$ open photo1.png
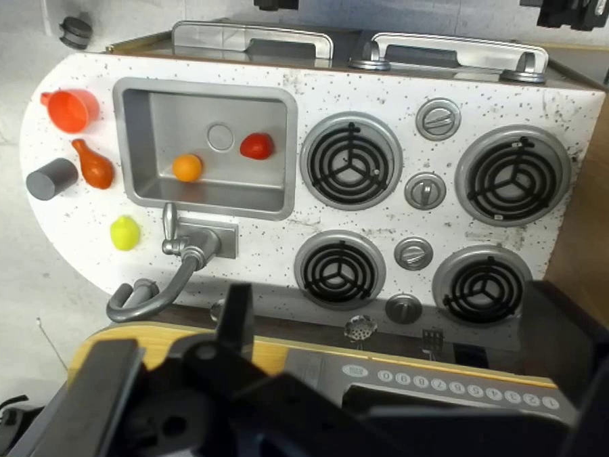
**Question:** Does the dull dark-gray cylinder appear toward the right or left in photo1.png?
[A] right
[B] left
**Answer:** [B] left

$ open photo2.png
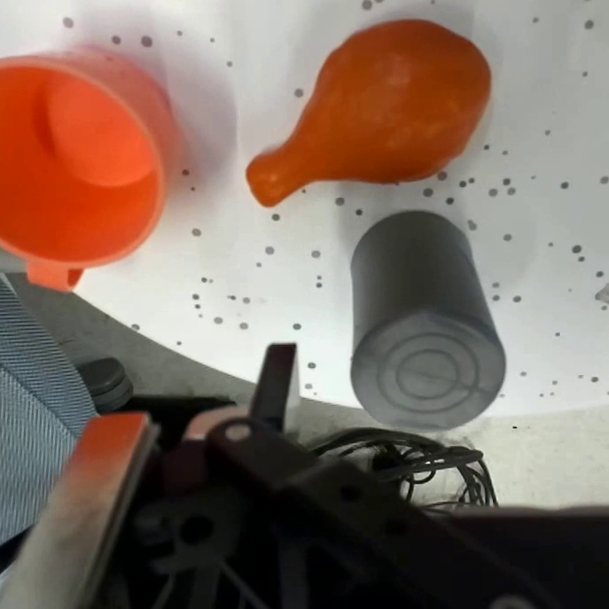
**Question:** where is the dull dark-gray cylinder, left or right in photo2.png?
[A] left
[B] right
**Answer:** [B] right

